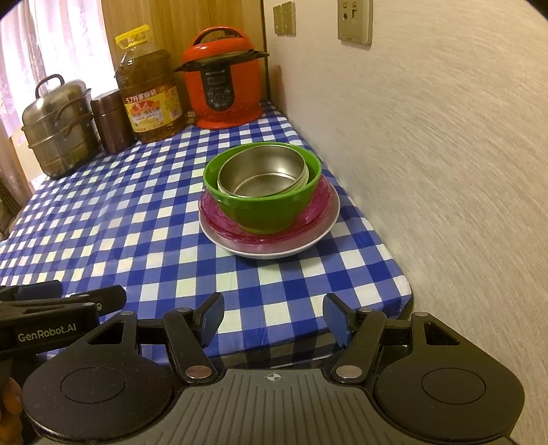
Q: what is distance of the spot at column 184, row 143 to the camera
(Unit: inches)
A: 24.3 in
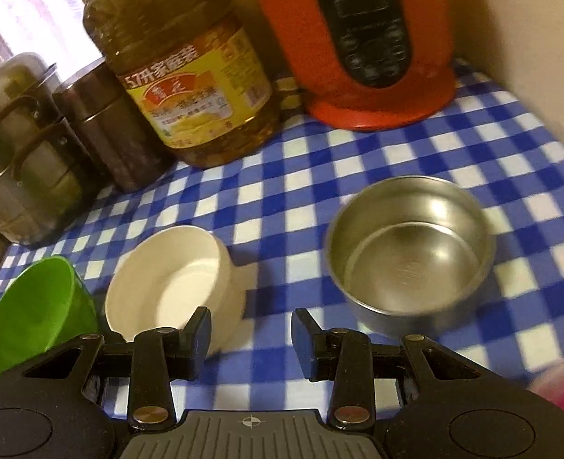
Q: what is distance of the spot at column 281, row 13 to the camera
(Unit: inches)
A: 11.6 in
